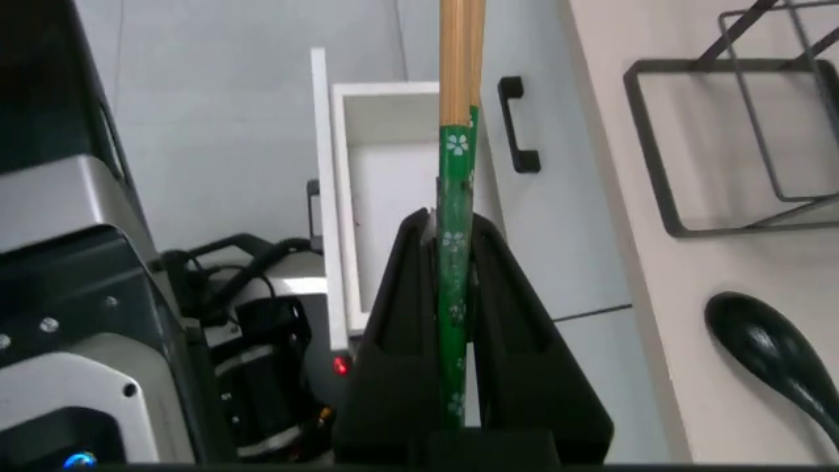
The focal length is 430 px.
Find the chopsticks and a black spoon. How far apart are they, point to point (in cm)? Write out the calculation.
Chopsticks: at (459, 66), depth ≈ 9.1 cm
Black spoon: at (774, 354), depth ≈ 21.7 cm
Offset across the image ≈ 20.1 cm
Depth offset = 21.7 − 9.1 = 12.6 cm
Total distance = √(offset across the image² + depth offset²) = √(20.1² + 12.6²) = 23.7 cm
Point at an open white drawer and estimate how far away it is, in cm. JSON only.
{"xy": [393, 171], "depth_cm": 68.8}
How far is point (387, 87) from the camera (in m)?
0.574
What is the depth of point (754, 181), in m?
0.268
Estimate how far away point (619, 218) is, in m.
0.261
